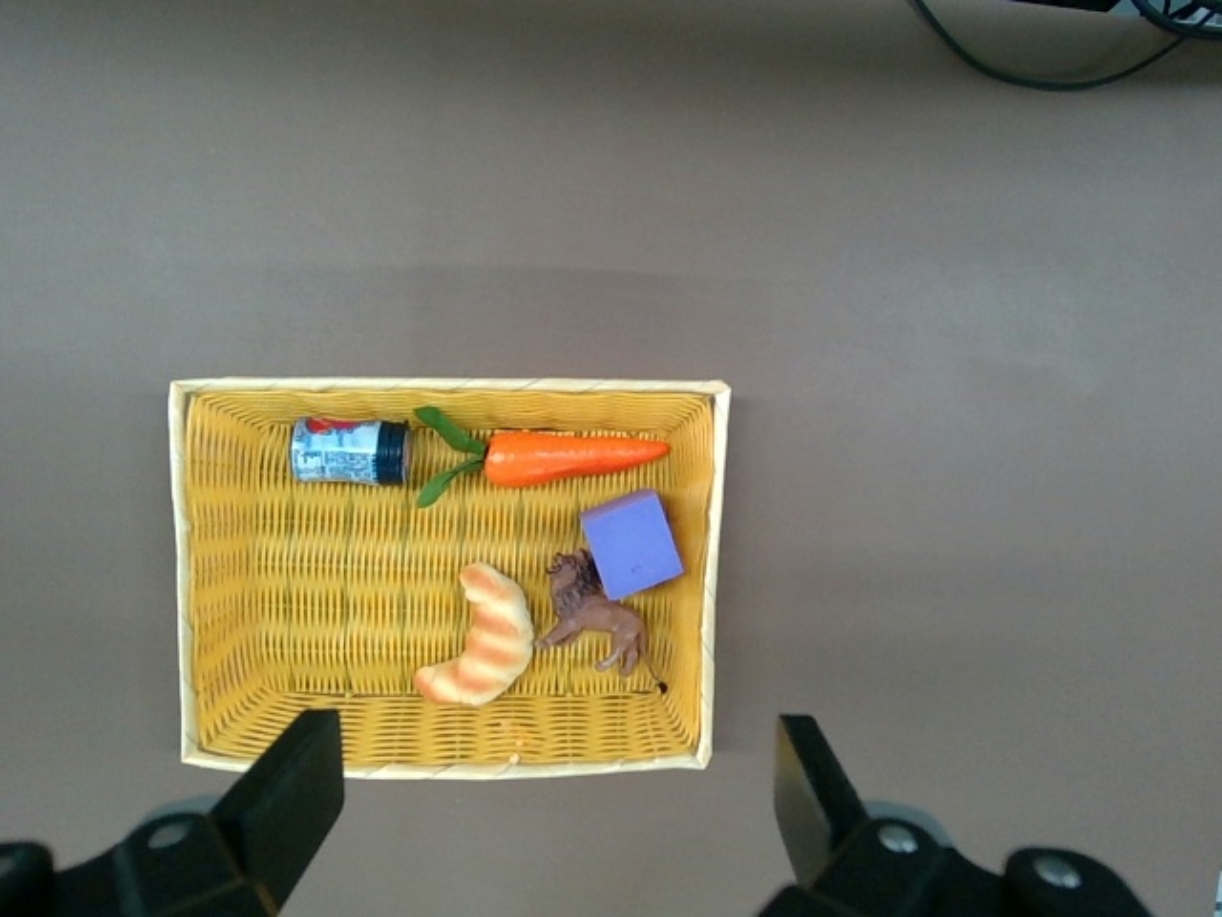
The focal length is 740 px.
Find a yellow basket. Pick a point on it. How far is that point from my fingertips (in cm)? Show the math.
Where the fingertips would meet: at (567, 730), depth ≈ 16.4 cm
Yellow basket: at (212, 572), depth ≈ 54.2 cm
Ahead = object depth − fingertip depth = 54.2 − 16.4 = 37.8 cm
Right of the fingertips ≈ -28.7 cm
Down from the fingertips ≈ 2.2 cm
Distance = √(ahead² + right² + down²) = √(37.8² + (-28.7)² + 2.2²) = 47.5 cm
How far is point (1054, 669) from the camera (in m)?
0.640
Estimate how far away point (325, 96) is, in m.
0.556
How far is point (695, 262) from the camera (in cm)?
58.9
